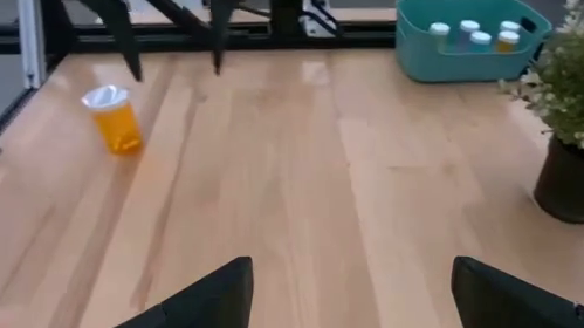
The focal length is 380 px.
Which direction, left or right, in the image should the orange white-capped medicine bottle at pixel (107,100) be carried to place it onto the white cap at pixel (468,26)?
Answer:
Right
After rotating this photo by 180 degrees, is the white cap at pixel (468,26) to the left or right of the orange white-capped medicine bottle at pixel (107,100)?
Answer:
Left
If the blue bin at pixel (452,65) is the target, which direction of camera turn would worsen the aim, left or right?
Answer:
Left
